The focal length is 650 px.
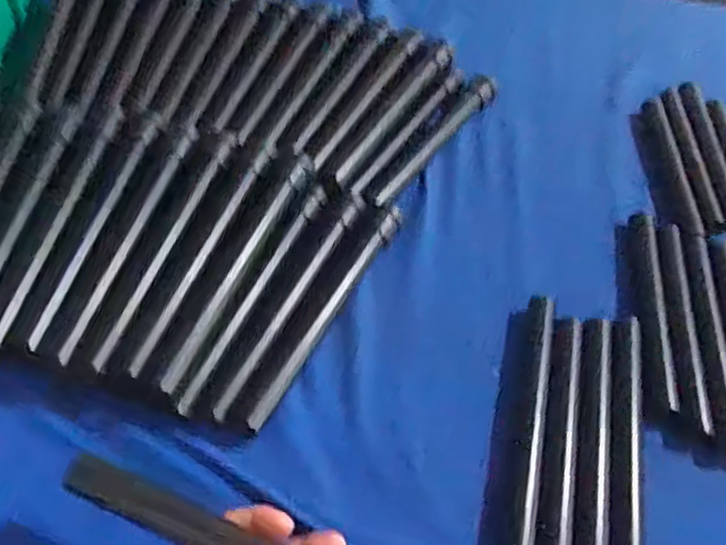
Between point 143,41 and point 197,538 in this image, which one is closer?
point 197,538

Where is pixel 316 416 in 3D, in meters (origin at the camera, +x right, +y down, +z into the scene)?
(-0.035, 0.108, 0.491)

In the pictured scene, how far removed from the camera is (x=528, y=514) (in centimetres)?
45.1

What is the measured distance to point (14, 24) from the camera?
2.226 ft

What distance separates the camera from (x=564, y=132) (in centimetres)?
71.3

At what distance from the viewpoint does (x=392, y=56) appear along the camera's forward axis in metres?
0.699

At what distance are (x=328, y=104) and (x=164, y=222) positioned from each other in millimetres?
219

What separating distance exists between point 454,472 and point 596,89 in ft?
1.648

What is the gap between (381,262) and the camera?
58.1 centimetres

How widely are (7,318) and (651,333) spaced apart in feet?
1.693

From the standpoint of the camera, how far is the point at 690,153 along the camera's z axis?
0.706 m

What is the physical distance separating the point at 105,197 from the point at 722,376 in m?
0.533

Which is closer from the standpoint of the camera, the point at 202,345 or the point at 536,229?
the point at 202,345

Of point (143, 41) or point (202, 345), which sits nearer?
point (202, 345)

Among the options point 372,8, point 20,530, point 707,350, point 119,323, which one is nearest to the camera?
point 20,530

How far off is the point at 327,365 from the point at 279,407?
53mm

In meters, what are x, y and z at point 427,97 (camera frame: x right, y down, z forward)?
(0.069, -0.188, 0.700)

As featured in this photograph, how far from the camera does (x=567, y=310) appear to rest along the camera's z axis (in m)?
0.557

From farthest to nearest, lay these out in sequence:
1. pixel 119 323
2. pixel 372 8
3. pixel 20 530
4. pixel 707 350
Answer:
pixel 372 8, pixel 707 350, pixel 119 323, pixel 20 530

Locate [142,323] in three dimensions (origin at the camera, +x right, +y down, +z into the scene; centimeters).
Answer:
(-16.3, 3.8, 48.3)

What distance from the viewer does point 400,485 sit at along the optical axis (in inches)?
18.54

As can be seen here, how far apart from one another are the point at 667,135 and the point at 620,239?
0.562 feet

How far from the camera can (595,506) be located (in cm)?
45.9
